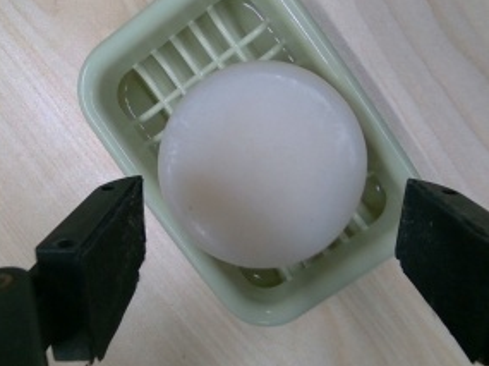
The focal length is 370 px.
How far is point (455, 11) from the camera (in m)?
0.152
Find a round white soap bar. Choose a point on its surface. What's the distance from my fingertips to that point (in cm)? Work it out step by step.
Where the fingertips would meet: at (263, 193), depth ≈ 11.2 cm
Round white soap bar: at (263, 162), depth ≈ 11.2 cm
Ahead = object depth − fingertip depth = 11.2 − 11.2 = 0.0 cm
Right of the fingertips ≈ 0.0 cm
Down from the fingertips ≈ -0.9 cm
Distance = √(ahead² + right² + down²) = √(0.0² + 0.0² + (-0.9)²) = 0.9 cm
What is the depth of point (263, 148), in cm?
11.2
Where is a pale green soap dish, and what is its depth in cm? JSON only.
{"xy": [129, 52], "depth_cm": 13.3}
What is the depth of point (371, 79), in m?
0.158
